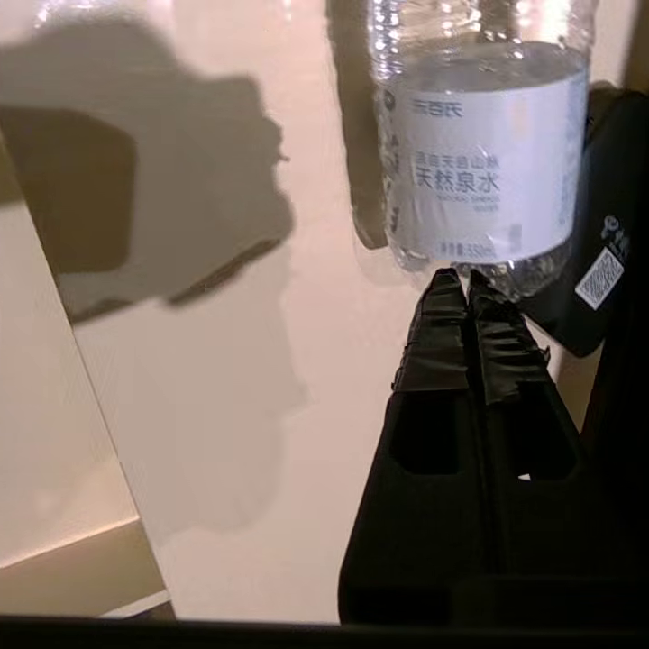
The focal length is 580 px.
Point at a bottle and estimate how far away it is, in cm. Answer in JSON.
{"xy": [504, 177], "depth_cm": 17.7}
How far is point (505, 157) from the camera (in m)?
0.17
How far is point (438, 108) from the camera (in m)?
0.17
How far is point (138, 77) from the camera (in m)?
0.16
